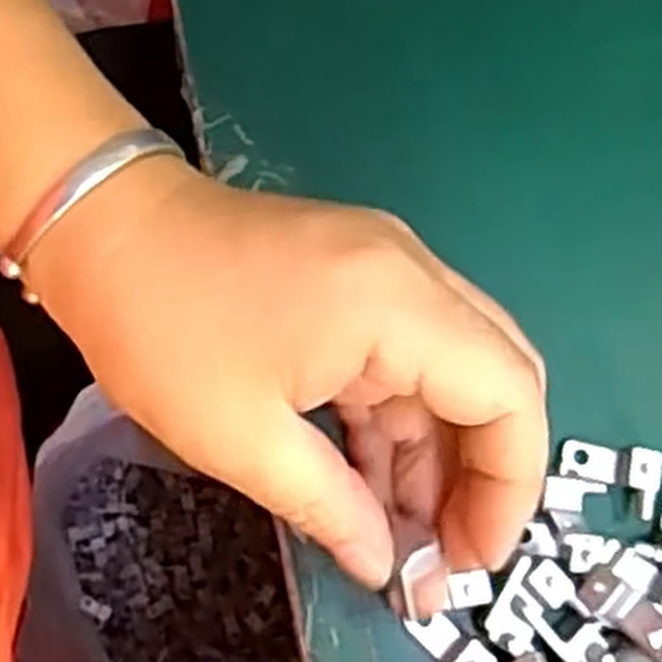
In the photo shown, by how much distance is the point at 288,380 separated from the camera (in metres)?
0.222

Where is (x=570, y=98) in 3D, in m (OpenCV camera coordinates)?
(0.072, -0.070, 0.308)

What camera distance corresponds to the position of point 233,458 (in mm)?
231

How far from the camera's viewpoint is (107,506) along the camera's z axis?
2.598ft

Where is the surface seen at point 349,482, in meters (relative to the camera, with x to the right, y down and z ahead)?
(0.004, 0.033, 0.244)

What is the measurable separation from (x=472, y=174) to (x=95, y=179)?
126 millimetres

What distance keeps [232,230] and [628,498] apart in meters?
0.136

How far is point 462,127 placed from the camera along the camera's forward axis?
0.311m

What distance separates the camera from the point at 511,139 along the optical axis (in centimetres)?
30.9

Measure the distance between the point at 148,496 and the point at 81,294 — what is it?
592mm

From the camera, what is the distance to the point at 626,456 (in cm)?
28.4

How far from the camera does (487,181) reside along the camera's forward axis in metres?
0.308

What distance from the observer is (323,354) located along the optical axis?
0.218 m

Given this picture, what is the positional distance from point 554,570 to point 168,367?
11.7 centimetres

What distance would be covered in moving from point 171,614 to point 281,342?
23.39 inches

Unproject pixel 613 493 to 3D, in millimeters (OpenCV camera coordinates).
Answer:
(74, 41, 286)

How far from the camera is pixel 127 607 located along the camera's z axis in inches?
30.25

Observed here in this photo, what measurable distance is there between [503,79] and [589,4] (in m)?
0.035
